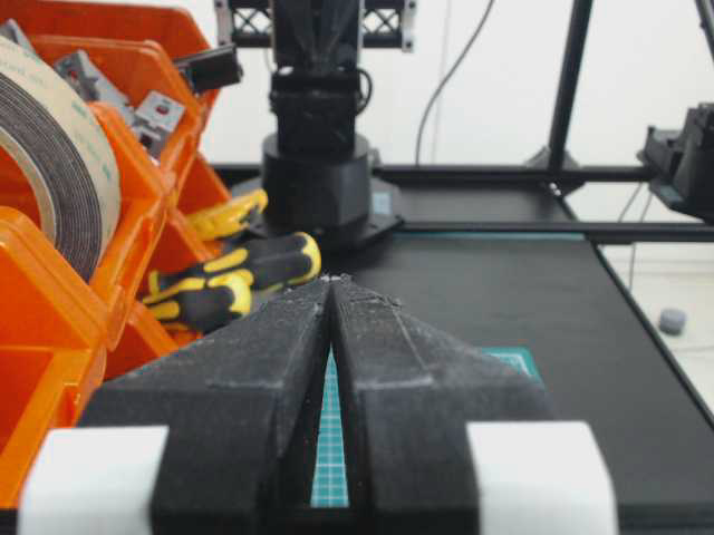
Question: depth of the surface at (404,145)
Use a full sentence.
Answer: The range from the camera to the surface at (404,145) is 204.7 cm.

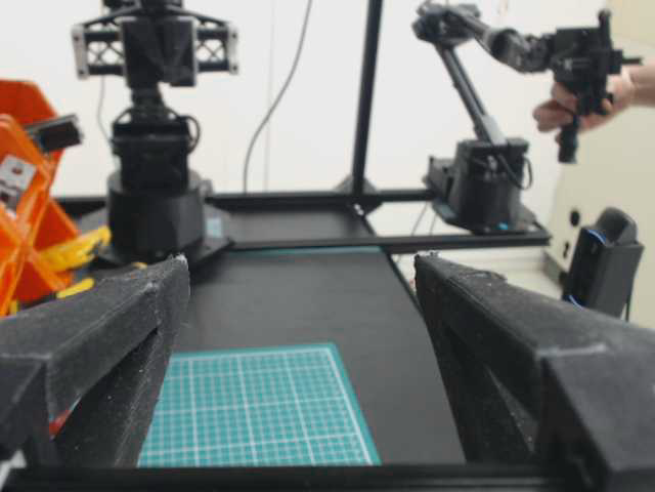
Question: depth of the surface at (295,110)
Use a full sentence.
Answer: The range from the camera to the surface at (295,110) is 208.9 cm.

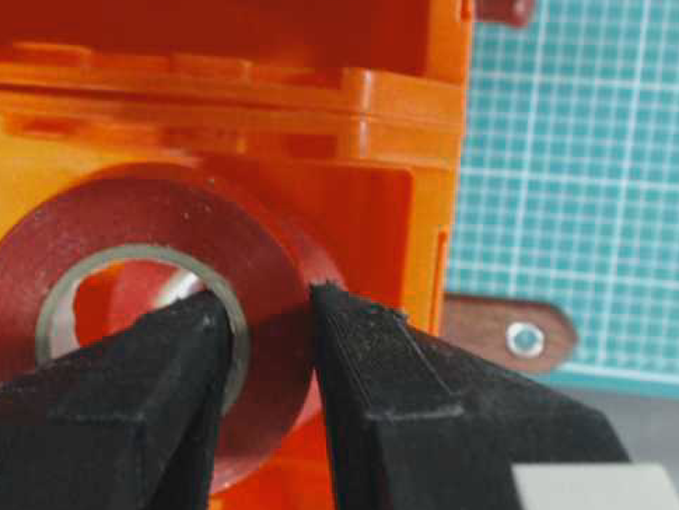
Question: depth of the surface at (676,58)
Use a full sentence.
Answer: The range from the camera to the surface at (676,58) is 45.9 cm.

